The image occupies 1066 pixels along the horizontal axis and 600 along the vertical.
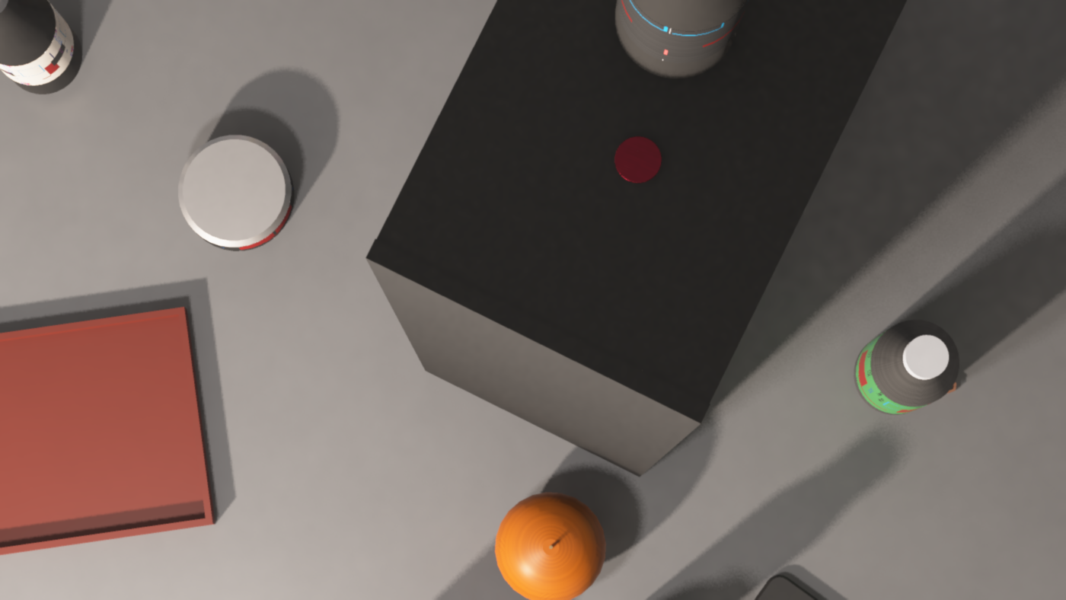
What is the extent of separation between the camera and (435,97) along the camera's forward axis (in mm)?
2051

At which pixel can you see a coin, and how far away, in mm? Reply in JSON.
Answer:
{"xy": [638, 159], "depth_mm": 1301}

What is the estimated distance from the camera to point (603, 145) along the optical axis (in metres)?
1.304

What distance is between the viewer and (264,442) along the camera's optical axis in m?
2.024

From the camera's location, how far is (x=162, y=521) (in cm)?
201.5

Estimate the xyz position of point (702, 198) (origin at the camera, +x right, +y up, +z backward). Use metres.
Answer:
(0.082, 0.049, -1.301)

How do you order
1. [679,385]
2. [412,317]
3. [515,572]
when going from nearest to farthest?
1. [679,385]
2. [412,317]
3. [515,572]

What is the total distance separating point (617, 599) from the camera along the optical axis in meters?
2.012

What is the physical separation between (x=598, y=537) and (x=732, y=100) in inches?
27.93

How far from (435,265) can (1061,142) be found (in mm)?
881

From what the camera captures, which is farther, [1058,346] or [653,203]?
[1058,346]

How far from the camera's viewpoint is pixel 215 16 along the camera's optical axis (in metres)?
2.057

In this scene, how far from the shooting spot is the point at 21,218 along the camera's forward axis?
6.697 ft

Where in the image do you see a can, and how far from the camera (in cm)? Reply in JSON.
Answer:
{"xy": [236, 193], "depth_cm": 200.8}

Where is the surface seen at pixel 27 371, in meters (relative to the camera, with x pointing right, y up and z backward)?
(-0.382, -0.054, -2.026)

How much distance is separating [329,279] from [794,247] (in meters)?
0.355

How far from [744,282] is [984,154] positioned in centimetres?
79.5

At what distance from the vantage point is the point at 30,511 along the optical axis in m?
2.016
